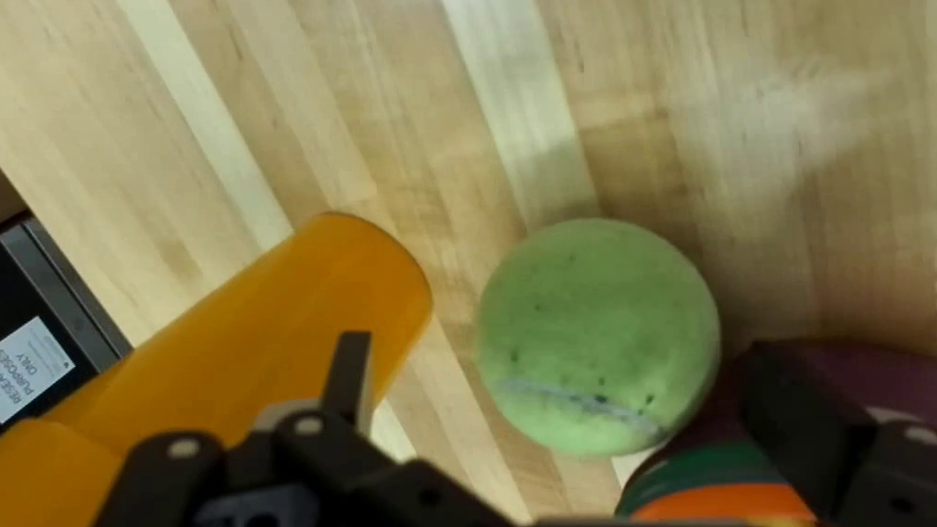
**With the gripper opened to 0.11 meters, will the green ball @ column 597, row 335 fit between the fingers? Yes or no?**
yes

